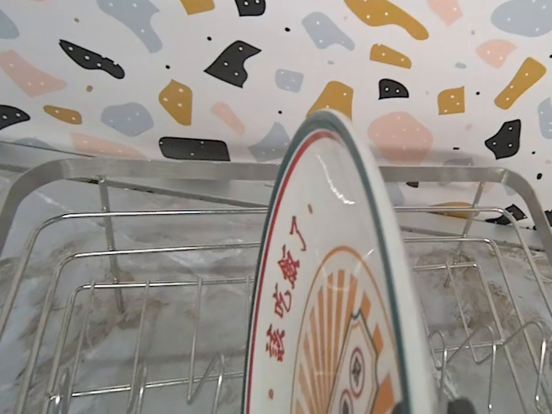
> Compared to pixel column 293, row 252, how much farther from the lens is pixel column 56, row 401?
approx. 6.0 inches
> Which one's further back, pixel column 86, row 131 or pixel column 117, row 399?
pixel column 86, row 131
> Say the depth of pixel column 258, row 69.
approx. 15.8 inches
